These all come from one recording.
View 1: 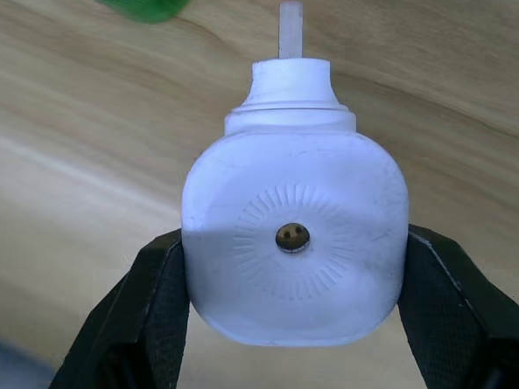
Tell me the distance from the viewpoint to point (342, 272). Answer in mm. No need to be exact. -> Maybe 84 mm.
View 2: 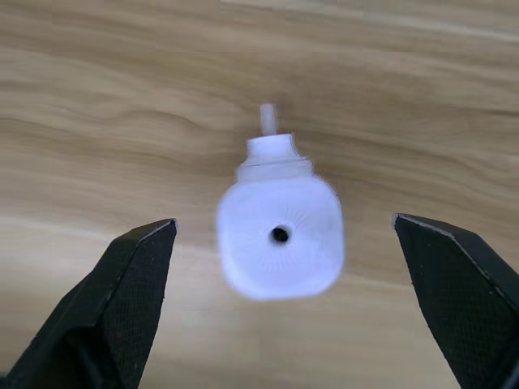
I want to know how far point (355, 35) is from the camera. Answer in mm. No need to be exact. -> Roughly 154 mm.
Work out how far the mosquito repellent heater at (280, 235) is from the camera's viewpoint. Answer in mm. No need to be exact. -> Its depth is about 119 mm.
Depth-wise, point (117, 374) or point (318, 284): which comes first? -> Pretty sure it's point (117, 374).
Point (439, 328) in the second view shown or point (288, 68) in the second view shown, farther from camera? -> Point (288, 68) in the second view shown, it's more distant.
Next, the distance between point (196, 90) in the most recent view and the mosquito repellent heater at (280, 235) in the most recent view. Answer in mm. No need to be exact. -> Straight line: 88 mm.
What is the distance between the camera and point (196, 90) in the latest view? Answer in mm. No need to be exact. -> About 159 mm from the camera.
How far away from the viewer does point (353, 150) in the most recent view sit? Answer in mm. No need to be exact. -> Estimated at 159 mm.
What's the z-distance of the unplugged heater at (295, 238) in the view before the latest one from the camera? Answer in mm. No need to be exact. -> Around 85 mm.
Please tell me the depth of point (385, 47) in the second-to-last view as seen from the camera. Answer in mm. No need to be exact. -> Looks like 118 mm.
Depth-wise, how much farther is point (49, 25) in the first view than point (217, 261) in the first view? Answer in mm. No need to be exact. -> Depth difference is 49 mm.
